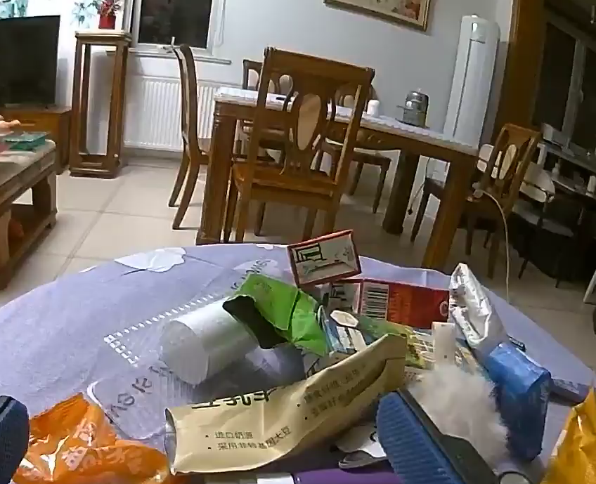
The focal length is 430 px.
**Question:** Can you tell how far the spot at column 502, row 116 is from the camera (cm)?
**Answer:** 362.9 cm

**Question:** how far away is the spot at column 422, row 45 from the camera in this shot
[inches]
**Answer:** 138.6 in

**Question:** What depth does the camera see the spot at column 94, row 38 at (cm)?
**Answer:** 261.5 cm

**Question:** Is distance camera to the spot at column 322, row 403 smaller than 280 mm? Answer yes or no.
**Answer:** Yes

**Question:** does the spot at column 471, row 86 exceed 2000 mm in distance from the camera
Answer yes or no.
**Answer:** Yes

